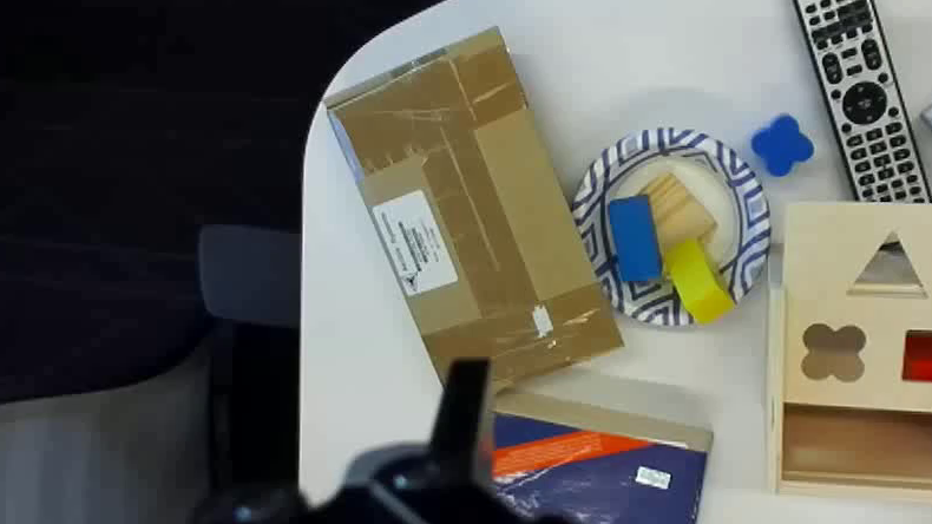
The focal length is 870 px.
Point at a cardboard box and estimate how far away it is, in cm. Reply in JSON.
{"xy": [493, 220], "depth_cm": 64.0}
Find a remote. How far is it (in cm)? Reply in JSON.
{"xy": [864, 102], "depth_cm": 60.0}
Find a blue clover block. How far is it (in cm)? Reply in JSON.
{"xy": [783, 144], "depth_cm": 60.7}
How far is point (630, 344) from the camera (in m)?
0.709
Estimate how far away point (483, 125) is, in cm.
62.2
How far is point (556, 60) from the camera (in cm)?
66.5
